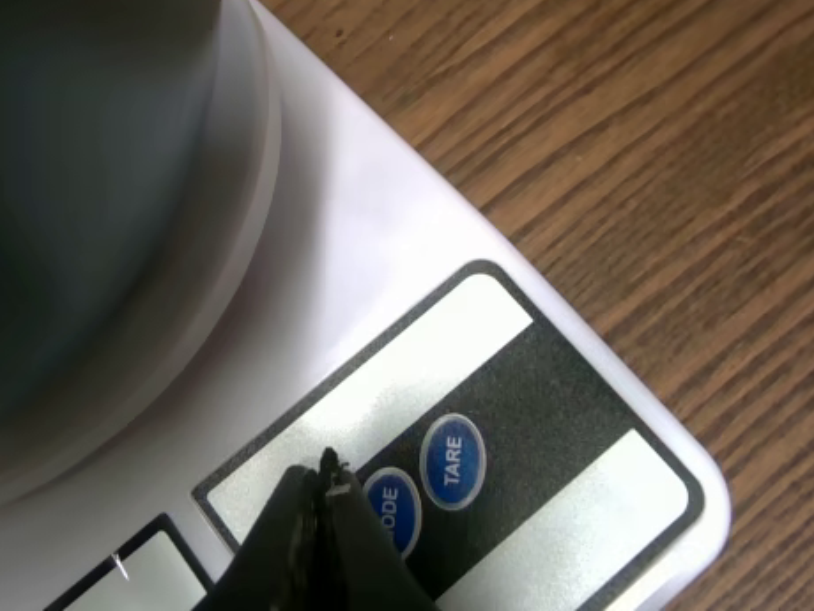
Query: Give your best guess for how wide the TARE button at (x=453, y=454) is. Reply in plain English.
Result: Probably around 1.1 centimeters.
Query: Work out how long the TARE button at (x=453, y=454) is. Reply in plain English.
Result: I'd say 1.5 centimeters.
